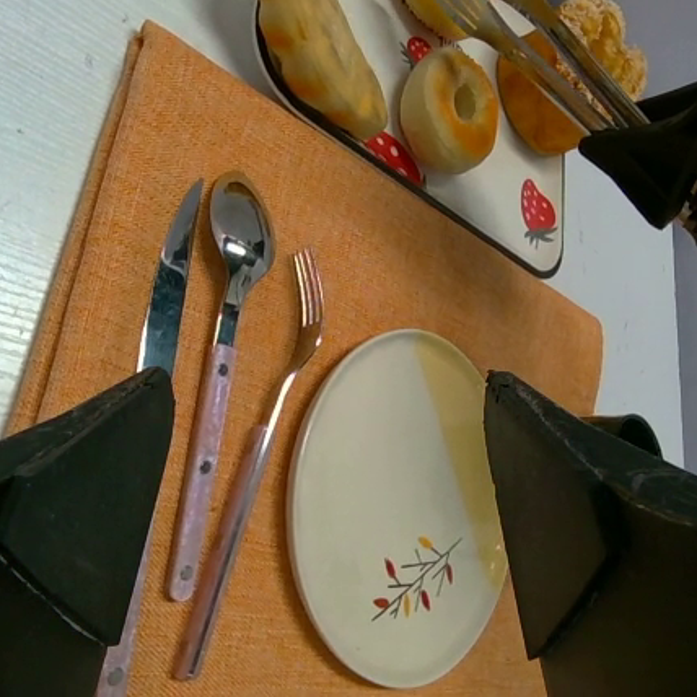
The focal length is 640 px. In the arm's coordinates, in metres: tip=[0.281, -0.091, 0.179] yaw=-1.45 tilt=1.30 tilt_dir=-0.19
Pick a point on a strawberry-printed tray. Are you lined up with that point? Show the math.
Strawberry-printed tray: at (508, 199)
Going straight down, the gripper lands at: (45, 426)
Offset right in the picture ≈ 0.357 m
Offset up in the picture ≈ 0.222 m
Picture right, in the arm's axes = (cos(yaw), sin(yaw)) = (cos(-1.45), sin(-1.45)) = (0.121, -0.993)
Picture up, in the arm's axes = (-sin(yaw), cos(yaw)) = (0.993, 0.121)
Move = offset right × picture right + offset up × picture up = 0.357 × (0.121, -0.993) + 0.222 × (0.993, 0.121) = (0.264, -0.328) m
Target = tip + move = (0.281, -0.091) + (0.264, -0.328) = (0.545, -0.419) m
Distance to move = √(0.264² + (-0.328)²) = 0.421 m
Lined up (within 0.02 m)? 0.421 ≥ 0.02, so no
